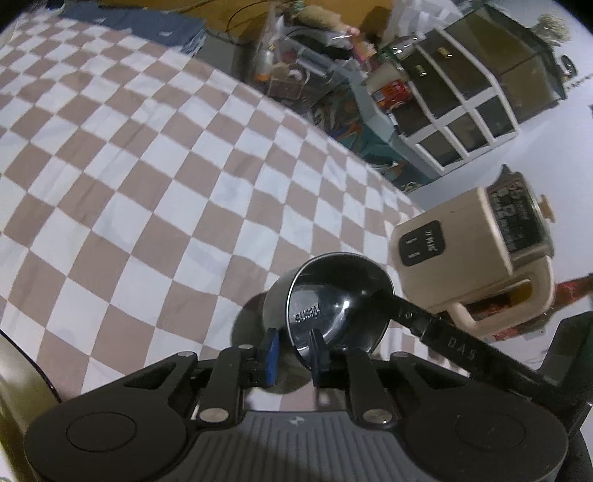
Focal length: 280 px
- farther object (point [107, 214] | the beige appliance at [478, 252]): The beige appliance at [478, 252]
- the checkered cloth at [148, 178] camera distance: 20.3 centimeters
